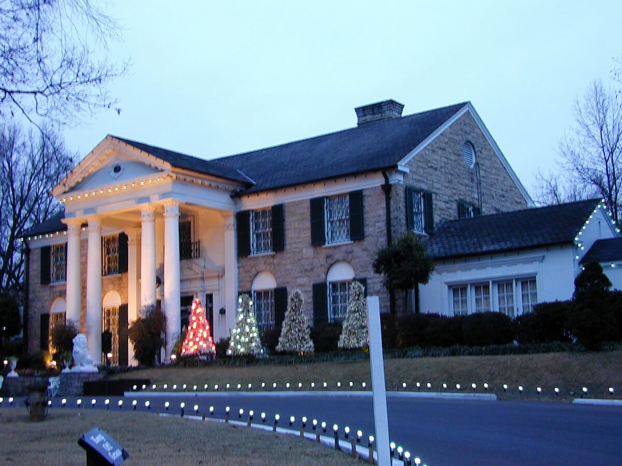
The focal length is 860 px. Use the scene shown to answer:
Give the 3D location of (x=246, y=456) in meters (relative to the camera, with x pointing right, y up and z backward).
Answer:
(-0.77, -2.66, -10.26)

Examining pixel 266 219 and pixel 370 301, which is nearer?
pixel 370 301

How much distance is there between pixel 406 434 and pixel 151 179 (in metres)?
20.1

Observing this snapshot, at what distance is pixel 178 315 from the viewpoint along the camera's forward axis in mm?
30578

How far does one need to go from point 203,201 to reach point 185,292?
175 inches

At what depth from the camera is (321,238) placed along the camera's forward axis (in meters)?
30.1

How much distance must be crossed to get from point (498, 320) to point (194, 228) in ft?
47.3

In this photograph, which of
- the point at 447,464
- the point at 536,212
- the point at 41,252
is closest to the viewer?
the point at 447,464

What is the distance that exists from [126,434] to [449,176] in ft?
70.9

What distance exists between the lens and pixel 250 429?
1312 cm

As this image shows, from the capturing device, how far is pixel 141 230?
115 ft

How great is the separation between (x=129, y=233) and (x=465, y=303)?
49.0 feet

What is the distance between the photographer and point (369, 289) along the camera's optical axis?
2873 cm

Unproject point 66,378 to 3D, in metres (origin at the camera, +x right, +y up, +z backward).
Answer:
(-7.83, -4.67, -27.67)

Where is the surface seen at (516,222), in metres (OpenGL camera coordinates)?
(6.58, 0.34, -27.66)

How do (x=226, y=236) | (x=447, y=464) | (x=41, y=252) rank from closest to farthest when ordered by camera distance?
(x=447, y=464) → (x=226, y=236) → (x=41, y=252)

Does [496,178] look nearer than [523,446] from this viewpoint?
No

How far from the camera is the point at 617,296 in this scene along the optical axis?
21.1 meters

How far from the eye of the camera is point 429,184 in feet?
99.8

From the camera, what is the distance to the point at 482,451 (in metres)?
10.9

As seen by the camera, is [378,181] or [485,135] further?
[485,135]

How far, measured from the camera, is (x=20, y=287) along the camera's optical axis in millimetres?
49250

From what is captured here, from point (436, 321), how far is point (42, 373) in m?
15.3
